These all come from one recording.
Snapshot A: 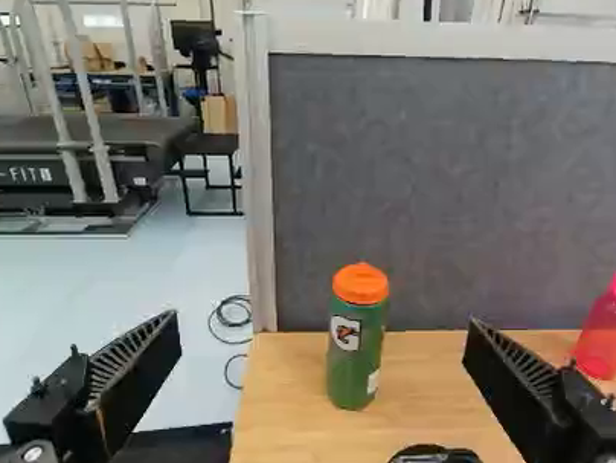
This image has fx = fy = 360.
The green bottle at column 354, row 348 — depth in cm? 45
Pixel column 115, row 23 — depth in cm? 478
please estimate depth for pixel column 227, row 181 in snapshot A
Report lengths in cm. 346
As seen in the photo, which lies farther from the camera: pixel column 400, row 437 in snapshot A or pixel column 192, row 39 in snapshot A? pixel column 192, row 39 in snapshot A
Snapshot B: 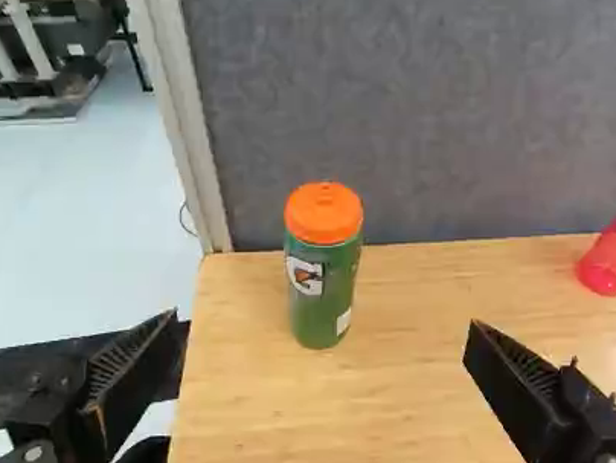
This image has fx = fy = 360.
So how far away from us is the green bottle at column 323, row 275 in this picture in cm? 33
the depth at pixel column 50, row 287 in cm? 133
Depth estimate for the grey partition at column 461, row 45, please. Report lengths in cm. 39
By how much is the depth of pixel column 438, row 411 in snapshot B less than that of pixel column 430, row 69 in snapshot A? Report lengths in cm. 11
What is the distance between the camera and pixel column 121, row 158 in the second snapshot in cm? 191
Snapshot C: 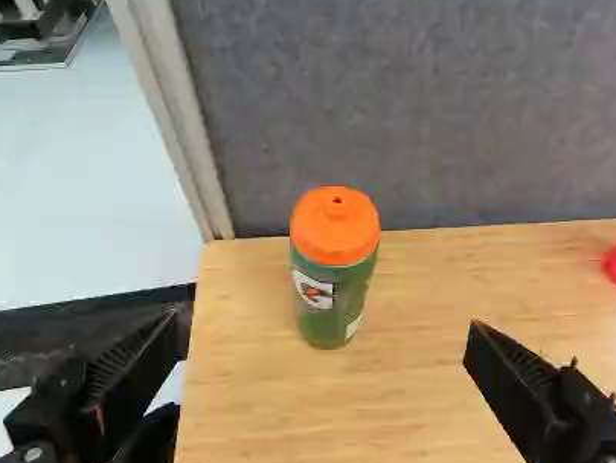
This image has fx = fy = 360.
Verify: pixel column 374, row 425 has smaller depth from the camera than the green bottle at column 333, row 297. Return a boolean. false
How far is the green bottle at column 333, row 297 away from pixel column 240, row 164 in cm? 21
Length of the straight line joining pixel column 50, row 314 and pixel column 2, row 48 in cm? 183
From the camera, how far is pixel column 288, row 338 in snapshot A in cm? 64
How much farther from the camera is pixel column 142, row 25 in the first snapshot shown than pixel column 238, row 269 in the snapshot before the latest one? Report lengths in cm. 431
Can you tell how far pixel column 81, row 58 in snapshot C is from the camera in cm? 209
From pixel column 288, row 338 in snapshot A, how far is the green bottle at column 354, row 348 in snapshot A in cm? 21
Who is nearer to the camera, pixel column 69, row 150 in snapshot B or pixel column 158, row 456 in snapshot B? pixel column 158, row 456 in snapshot B
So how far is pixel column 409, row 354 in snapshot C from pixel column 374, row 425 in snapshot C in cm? 9
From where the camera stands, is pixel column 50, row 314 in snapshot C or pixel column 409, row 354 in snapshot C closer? pixel column 409, row 354 in snapshot C
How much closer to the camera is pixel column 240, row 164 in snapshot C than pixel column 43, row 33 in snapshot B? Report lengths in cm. 148
